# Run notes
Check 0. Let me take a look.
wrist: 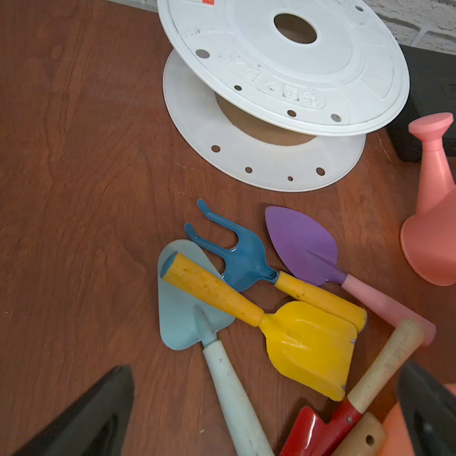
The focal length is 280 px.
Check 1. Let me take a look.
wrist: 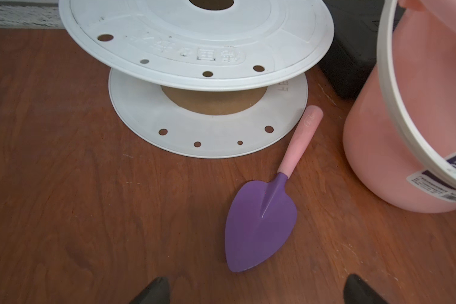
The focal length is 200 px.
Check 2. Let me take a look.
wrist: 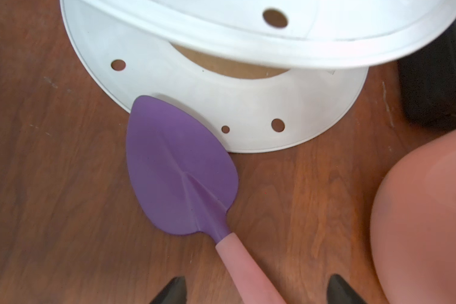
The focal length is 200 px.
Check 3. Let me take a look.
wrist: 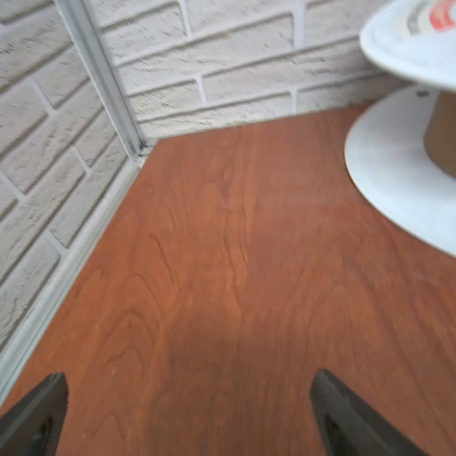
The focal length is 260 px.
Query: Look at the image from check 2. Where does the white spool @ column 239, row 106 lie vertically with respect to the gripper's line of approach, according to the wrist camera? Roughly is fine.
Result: up 0.05 m
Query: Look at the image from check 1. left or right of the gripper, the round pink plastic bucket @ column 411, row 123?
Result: right
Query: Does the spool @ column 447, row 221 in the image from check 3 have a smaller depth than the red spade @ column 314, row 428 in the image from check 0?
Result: yes
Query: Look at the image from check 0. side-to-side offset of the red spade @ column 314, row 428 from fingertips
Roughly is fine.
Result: right 0.04 m
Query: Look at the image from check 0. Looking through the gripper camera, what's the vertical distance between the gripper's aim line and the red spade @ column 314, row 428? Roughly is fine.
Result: down 0.16 m
